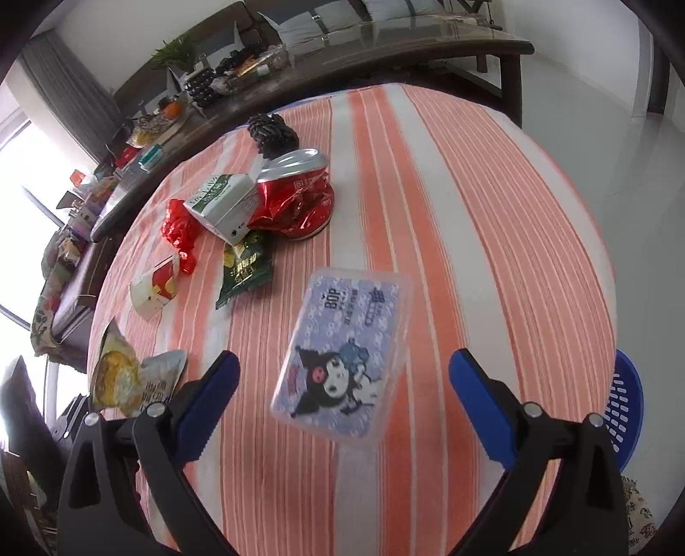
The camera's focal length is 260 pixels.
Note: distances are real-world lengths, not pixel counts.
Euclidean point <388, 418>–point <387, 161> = 213 millimetres
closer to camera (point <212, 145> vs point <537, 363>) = point <537, 363>
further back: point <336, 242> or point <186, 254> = point <186, 254>
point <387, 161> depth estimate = 226 millimetres
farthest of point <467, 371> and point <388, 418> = point <388, 418>
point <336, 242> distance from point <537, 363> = 161 millimetres
